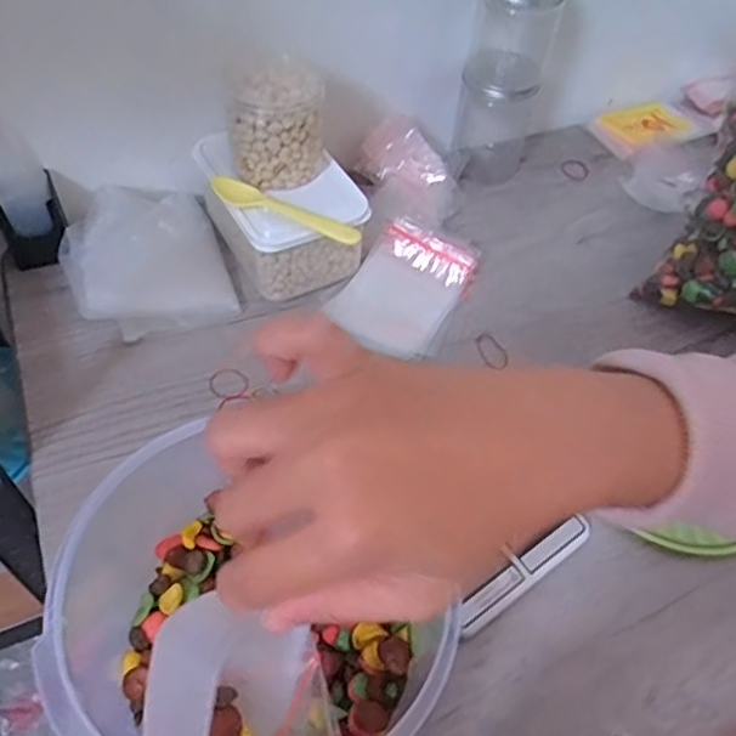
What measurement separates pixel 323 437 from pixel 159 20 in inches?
24.11

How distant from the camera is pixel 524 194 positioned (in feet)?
2.789

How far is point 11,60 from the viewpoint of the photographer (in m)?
0.644

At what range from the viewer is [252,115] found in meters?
0.637

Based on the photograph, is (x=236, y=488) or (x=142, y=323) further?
(x=142, y=323)

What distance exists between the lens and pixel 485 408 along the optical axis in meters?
0.205

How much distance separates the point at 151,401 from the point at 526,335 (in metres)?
0.384

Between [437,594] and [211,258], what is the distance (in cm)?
60.8

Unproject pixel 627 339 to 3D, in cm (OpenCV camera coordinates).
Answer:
(27.2, -3.0, 71.7)

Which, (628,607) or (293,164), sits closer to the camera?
(628,607)

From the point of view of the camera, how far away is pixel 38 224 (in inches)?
27.91

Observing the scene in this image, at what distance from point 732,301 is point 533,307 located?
0.643ft

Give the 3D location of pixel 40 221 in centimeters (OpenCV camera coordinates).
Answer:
(-33.9, -15.2, 70.8)

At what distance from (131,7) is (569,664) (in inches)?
27.17

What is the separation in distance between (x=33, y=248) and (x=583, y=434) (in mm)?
675

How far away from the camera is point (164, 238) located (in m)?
0.755

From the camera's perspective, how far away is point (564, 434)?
8.37 inches

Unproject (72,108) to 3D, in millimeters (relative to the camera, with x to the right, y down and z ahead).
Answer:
(-301, -264, 694)

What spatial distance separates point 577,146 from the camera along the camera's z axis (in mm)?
934

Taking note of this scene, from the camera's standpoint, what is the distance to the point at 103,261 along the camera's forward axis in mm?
698

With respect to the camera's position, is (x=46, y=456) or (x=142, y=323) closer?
(x=46, y=456)

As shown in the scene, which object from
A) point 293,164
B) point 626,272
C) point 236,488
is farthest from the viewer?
point 626,272

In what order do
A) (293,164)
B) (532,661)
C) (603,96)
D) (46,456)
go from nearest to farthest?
(532,661) < (46,456) < (293,164) < (603,96)
